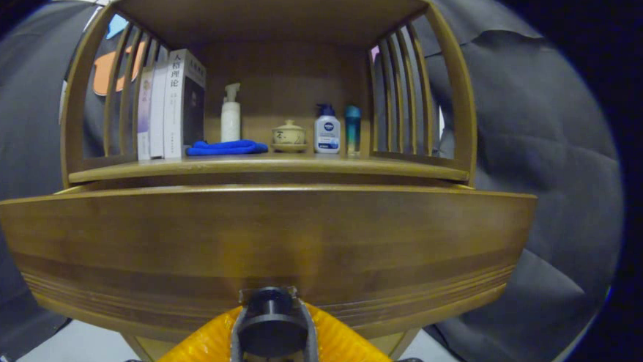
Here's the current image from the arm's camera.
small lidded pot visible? yes
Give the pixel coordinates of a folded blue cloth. [227, 148]
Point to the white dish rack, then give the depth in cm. no white dish rack visible
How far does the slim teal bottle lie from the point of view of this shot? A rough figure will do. 62 centimeters
